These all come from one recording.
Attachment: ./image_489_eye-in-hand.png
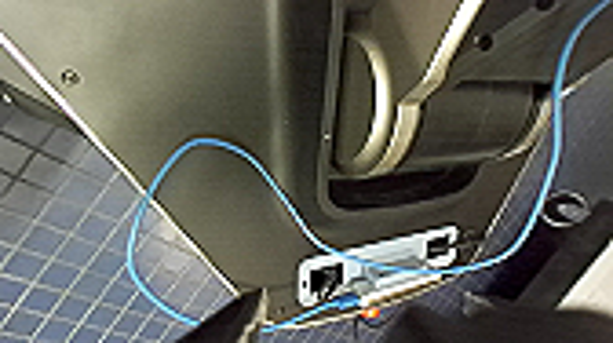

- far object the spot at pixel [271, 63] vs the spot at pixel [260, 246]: the spot at pixel [260, 246]
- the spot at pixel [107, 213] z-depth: 55 cm
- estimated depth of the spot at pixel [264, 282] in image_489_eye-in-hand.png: 31 cm
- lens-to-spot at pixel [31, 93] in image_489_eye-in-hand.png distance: 22 cm
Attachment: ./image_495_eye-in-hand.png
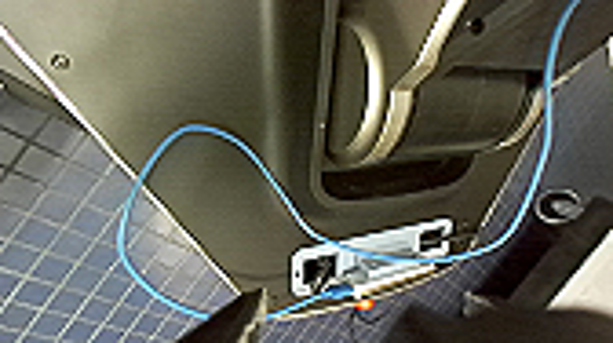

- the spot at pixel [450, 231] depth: 42 cm
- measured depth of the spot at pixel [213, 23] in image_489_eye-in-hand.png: 24 cm
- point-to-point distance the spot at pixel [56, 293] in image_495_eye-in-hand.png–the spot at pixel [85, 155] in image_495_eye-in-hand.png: 26 cm
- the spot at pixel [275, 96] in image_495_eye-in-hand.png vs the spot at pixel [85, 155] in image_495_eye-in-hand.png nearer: the spot at pixel [275, 96] in image_495_eye-in-hand.png
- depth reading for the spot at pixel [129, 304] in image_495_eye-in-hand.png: 62 cm
